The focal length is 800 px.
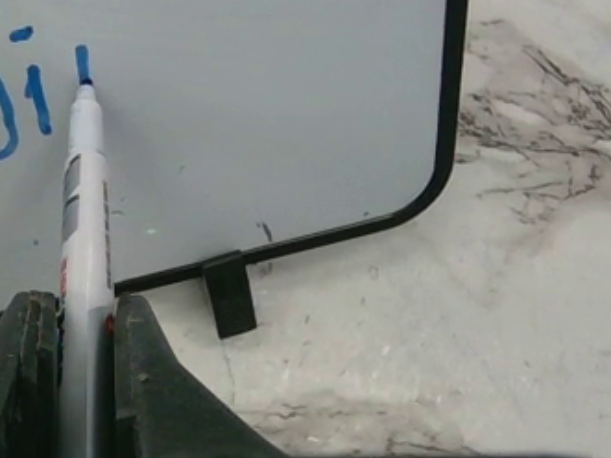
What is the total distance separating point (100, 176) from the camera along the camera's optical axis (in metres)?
0.168

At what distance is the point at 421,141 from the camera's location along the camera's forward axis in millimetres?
247

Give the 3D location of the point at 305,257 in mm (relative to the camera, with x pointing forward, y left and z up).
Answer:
(286, 1, -10)

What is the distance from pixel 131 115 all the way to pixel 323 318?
10.7cm

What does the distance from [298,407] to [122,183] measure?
9.9 cm

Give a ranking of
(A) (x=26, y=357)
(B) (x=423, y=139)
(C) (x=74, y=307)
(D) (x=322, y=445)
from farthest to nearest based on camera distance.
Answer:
1. (D) (x=322, y=445)
2. (B) (x=423, y=139)
3. (C) (x=74, y=307)
4. (A) (x=26, y=357)

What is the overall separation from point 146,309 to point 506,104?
216 millimetres

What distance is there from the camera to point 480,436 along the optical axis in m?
0.281

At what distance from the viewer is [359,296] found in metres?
0.286

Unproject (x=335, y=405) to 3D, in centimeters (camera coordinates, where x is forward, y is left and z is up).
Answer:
(27.4, -0.8, -5.8)

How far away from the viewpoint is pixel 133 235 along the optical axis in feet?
0.767

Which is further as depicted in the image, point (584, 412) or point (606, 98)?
point (606, 98)

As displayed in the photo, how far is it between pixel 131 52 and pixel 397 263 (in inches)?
5.21

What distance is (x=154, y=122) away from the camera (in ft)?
0.694

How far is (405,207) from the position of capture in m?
0.262

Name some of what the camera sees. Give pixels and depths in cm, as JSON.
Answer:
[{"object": "blue marker", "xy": [82, 226], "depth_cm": 15.4}]

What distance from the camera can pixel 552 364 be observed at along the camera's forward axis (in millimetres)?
292

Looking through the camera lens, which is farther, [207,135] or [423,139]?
[423,139]
